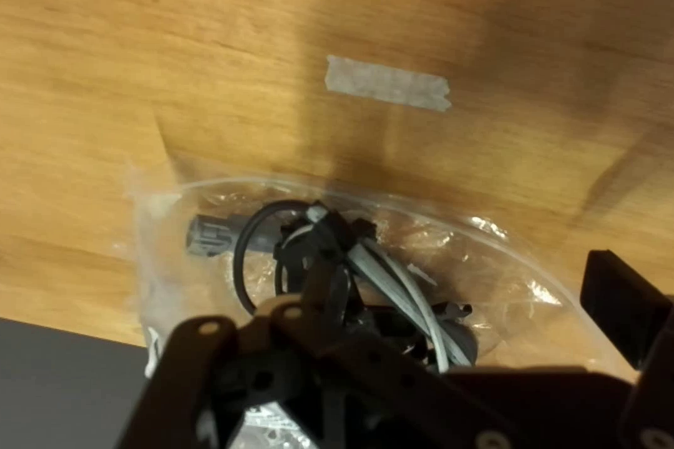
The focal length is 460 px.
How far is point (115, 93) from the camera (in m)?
0.167
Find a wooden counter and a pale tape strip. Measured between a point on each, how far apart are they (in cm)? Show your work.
Wooden counter: pixel (75, 125), depth ~ 18.3 cm
Pale tape strip: pixel (387, 82), depth ~ 14.5 cm
Offset across the image ~ 12.4 cm
Depth offset = 18.3 - 14.5 = 3.8 cm
Straight-line distance = sqrt(offset across the image**2 + depth offset**2) = sqrt(12.4**2 + 3.8**2) = 13.0 cm
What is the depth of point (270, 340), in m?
0.111
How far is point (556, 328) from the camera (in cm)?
23.7
